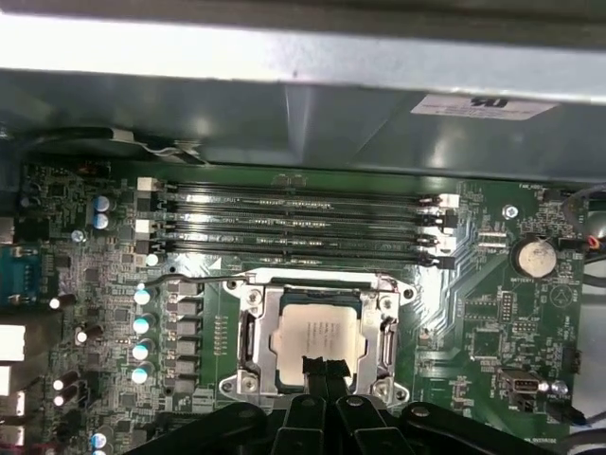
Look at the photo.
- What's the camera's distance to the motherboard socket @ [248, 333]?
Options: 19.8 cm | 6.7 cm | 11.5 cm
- 19.8 cm
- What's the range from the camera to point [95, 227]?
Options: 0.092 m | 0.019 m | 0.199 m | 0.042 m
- 0.199 m
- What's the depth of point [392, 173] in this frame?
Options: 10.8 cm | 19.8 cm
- 19.8 cm
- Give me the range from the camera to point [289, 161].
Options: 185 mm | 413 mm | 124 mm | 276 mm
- 185 mm
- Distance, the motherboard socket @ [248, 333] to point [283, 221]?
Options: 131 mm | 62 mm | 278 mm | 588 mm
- 62 mm
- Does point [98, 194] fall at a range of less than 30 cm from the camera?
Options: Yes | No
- Yes
